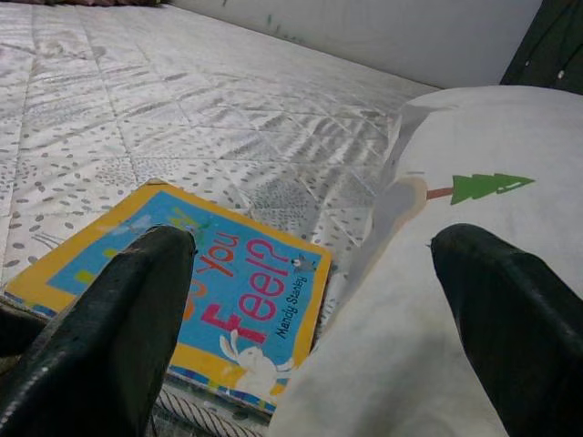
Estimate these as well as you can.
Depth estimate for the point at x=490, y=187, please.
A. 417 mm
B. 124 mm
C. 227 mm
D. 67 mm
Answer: C. 227 mm
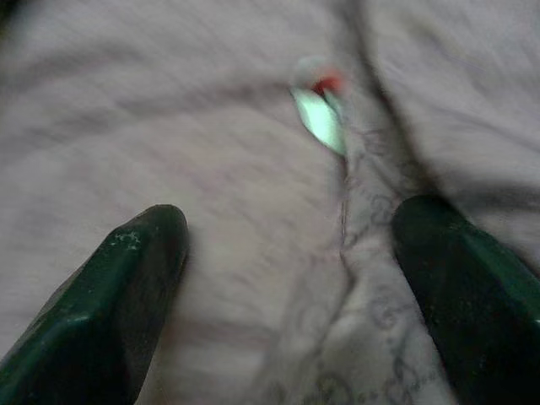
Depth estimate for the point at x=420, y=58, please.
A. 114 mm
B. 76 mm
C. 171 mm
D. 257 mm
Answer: A. 114 mm
